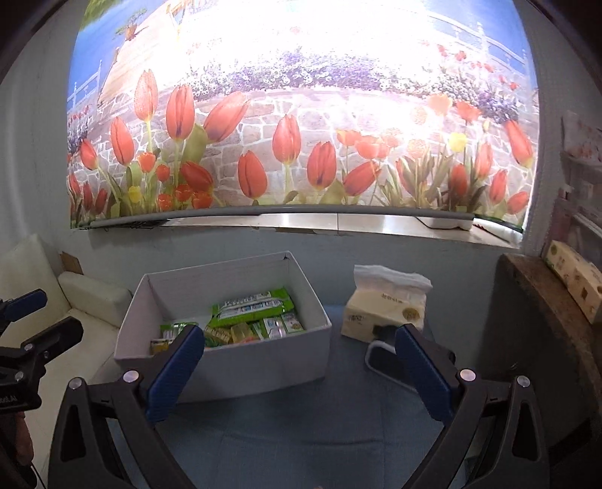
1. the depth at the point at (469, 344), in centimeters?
It's roughly 60.5 centimeters from the lens.
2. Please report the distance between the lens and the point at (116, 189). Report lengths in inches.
Roughly 18.7 inches.
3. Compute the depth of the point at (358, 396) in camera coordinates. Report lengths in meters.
Close to 0.292 meters.
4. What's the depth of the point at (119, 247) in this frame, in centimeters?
63.5 centimeters or so.
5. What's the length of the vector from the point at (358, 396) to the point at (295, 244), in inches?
It's about 13.9 inches.
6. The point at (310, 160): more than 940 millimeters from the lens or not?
No.
